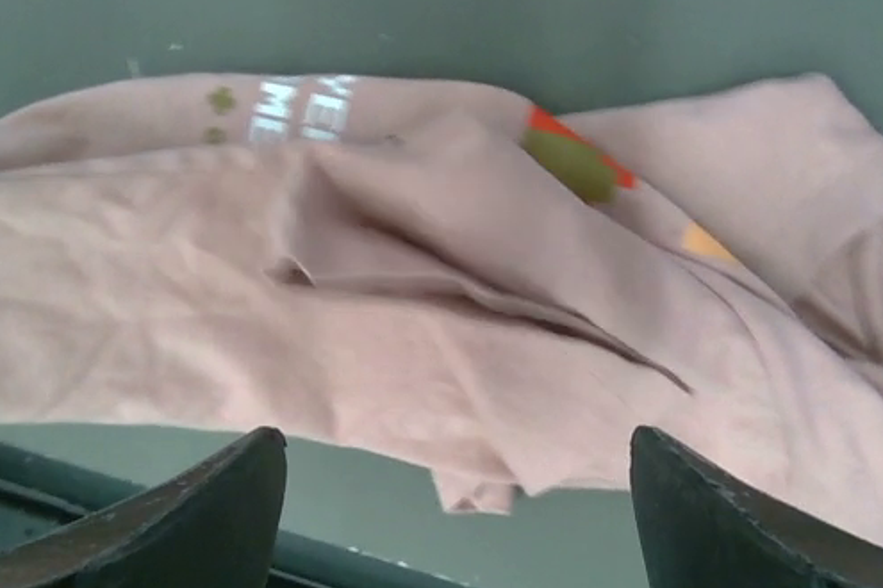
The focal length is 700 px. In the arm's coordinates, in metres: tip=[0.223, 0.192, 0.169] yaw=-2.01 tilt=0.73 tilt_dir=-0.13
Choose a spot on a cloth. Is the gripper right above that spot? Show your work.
Cloth: at (461, 282)
Where the gripper would land: (538, 350)
Offset right in the image ≈ -0.026 m
Offset up in the image ≈ 0.024 m
Image right, in the arm's axes = (cos(yaw), sin(yaw)) = (cos(-2.01), sin(-2.01)) = (-0.425, -0.905)
Image up, in the arm's axes = (-sin(yaw), cos(yaw)) = (0.905, -0.425)
Move = offset right × image right + offset up × image up = -0.026 × (-0.425, -0.905) + 0.024 × (0.905, -0.425) = (0.033, 0.013) m
Target = tip + move = (0.223, 0.192) + (0.033, 0.013) = (0.256, 0.205) m
Length of the move = √(0.033² + 0.013²) = 0.035 m
Lined up (within 0.02 m)? 0.035 ≥ 0.02, so no
